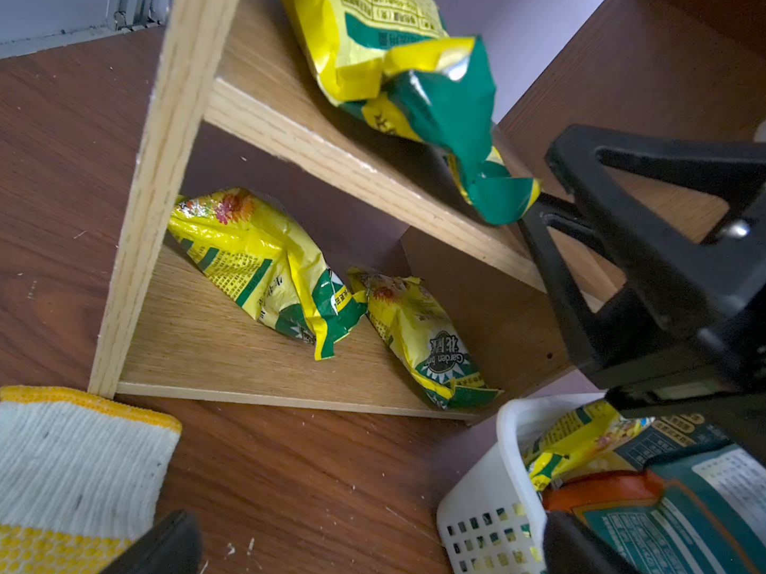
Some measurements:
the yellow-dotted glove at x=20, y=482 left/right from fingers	left 14.2 cm
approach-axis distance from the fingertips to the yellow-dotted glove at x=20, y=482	3.9 cm
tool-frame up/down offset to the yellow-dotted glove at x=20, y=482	down 3.7 cm
